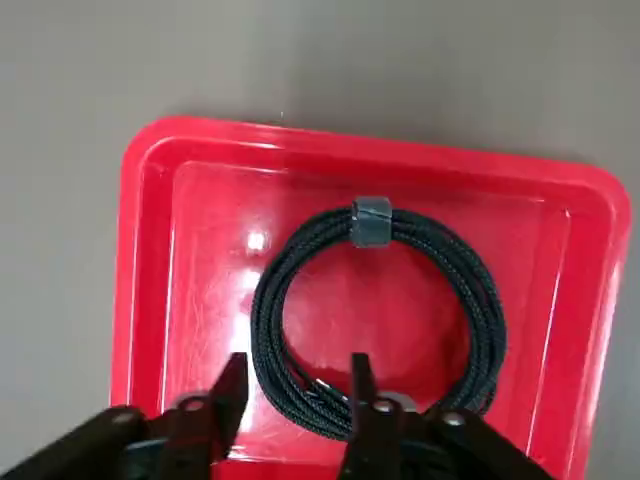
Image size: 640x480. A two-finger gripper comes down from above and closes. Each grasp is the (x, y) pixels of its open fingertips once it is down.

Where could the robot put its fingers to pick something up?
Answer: [[424, 283], [485, 248]]

